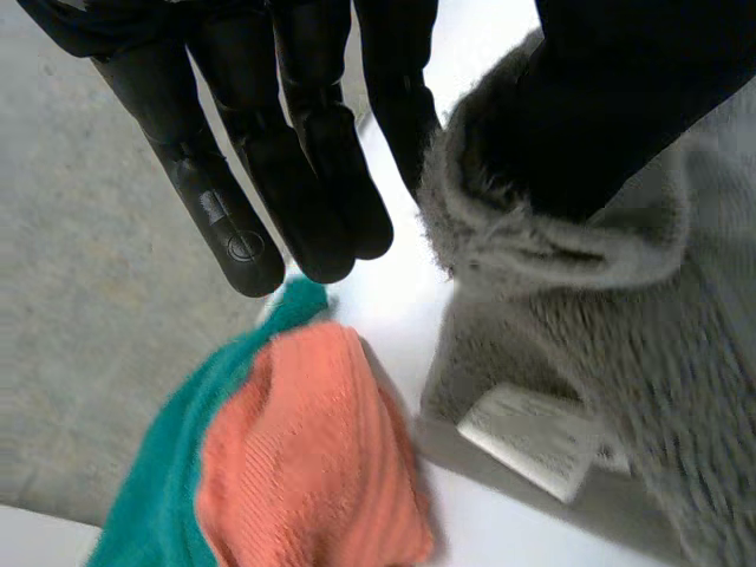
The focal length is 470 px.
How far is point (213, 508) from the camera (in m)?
0.209
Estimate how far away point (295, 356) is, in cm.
25.7
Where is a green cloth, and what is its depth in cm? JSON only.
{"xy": [150, 528], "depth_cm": 27.4}
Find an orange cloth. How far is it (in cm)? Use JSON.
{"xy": [308, 483], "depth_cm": 16.5}
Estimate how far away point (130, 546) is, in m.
0.279
